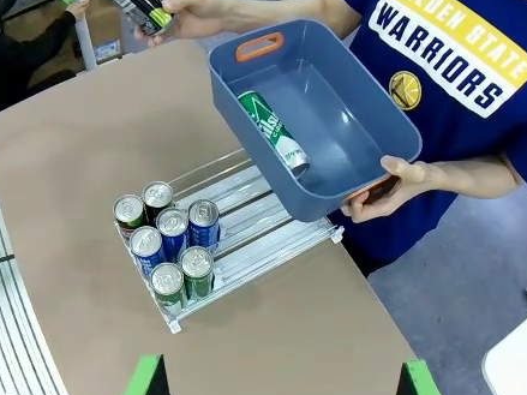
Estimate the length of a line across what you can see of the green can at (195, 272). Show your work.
Actual size ≈ 4.6 cm
Edges: (184, 275), (213, 269)
Size in the image = √((213 − 184)² + (275 − 269)²) = 30 px
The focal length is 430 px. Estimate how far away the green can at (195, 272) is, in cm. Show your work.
Distance from the camera = focal length × actual size / size in the image = 430 × 4.6 / 30 = 65.9 cm
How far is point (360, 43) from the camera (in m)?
0.677
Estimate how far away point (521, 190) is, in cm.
215.5
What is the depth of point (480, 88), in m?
0.544
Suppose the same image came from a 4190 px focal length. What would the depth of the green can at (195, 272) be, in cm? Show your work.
Distance from the camera = focal length × actual size / size in the image = 4190 × 4.6 / 30 = 642.5 cm
